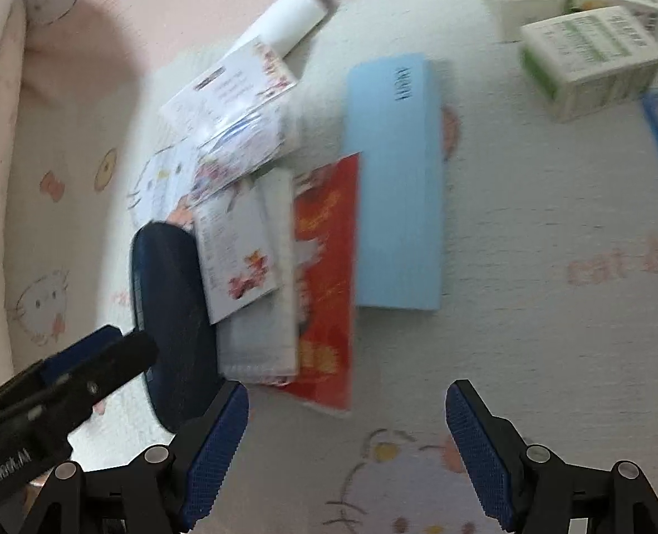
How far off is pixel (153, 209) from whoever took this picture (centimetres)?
30.6
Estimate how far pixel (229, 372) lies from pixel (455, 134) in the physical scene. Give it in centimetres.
21.1
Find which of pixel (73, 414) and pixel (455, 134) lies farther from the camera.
pixel (455, 134)
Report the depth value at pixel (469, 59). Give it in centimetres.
19.2
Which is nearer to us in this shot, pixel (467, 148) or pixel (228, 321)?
pixel (467, 148)
